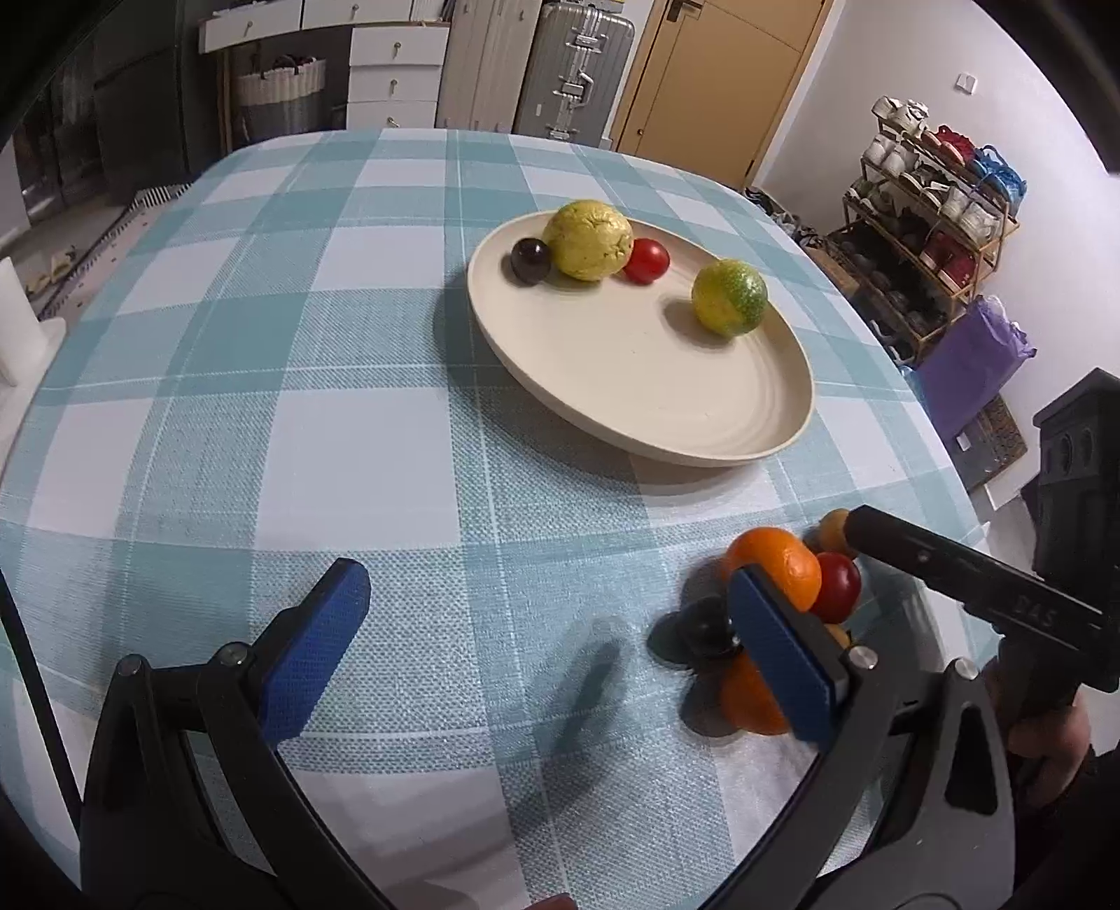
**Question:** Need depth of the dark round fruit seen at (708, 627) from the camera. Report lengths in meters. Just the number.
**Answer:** 0.127

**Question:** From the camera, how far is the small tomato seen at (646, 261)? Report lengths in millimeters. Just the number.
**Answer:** 248

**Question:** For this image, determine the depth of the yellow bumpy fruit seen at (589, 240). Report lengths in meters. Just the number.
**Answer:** 0.215

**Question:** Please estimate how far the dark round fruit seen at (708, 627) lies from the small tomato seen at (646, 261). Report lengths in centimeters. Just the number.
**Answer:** 21.2

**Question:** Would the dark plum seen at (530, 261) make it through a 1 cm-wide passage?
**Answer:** No

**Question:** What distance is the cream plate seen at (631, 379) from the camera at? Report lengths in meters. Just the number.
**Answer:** 0.210

